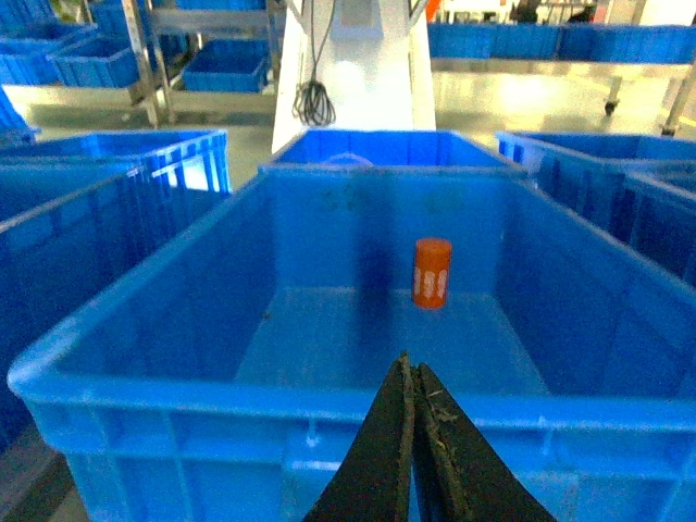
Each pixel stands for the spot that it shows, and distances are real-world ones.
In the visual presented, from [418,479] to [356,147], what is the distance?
0.951 meters

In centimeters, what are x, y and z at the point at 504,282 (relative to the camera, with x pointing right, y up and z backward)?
(18.5, -1.5, -54.7)

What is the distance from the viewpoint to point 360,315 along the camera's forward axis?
1.759 ft

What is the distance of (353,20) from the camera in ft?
3.951

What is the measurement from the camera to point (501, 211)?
0.543 m

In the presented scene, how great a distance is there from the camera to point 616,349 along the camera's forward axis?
0.987ft

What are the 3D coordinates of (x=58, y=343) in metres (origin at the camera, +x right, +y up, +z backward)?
(-0.127, -0.031, -0.186)

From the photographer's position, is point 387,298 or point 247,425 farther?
point 387,298

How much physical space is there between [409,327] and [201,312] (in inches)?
10.31

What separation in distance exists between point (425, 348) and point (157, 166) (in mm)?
479

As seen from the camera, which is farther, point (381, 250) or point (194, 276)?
point (381, 250)

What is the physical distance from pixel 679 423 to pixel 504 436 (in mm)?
57

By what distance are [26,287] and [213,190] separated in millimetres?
572

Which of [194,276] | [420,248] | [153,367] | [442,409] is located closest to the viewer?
[442,409]

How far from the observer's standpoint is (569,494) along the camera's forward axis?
15.0 cm

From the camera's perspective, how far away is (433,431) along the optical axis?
7.6 cm

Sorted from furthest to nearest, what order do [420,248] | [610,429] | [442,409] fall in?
[420,248]
[610,429]
[442,409]

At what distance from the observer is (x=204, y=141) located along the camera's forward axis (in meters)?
0.841

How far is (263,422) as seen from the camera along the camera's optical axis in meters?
0.160

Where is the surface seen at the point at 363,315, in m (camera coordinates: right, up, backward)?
(0.009, -0.056, -0.536)

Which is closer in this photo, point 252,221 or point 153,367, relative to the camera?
point 153,367

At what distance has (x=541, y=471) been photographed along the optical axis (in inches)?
5.91

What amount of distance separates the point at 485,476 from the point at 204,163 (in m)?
0.883
